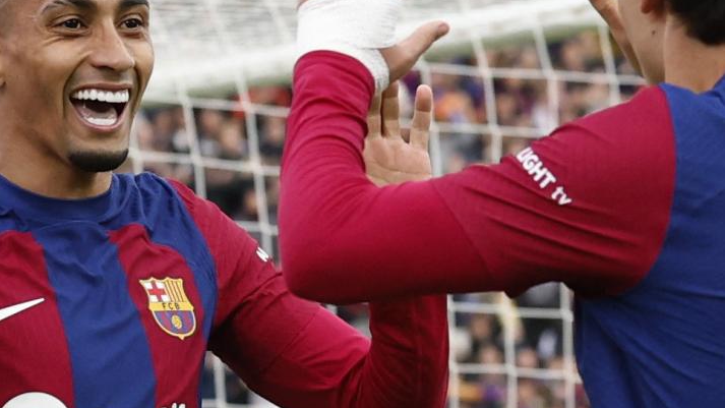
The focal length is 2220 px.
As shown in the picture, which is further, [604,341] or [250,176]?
[250,176]

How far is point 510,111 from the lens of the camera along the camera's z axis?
412 inches

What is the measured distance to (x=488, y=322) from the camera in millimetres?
10738

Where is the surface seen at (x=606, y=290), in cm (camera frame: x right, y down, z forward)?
(31, 11, 283)

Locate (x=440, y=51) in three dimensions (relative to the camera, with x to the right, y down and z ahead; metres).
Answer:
(0.24, -0.48, 6.94)

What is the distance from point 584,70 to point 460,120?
2125mm

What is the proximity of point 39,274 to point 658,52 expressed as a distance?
112 cm

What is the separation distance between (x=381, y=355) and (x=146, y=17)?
72 cm

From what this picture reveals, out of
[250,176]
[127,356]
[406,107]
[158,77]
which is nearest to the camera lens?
[127,356]

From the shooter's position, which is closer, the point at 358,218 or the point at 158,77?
the point at 358,218

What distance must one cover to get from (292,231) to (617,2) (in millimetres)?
597

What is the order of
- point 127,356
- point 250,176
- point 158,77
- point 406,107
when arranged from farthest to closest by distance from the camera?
point 406,107, point 250,176, point 158,77, point 127,356

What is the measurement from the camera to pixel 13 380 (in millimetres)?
3430

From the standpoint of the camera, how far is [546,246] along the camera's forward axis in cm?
276

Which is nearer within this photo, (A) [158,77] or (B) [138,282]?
(B) [138,282]

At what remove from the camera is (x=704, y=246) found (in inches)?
109

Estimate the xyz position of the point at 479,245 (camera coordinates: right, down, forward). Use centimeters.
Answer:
(15, 5, 278)

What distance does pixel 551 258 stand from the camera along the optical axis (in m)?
2.77

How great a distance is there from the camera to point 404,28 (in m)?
6.76

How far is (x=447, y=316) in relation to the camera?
3.62 metres

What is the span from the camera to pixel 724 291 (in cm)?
276

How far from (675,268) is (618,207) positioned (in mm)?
109

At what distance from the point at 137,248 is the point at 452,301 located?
686cm
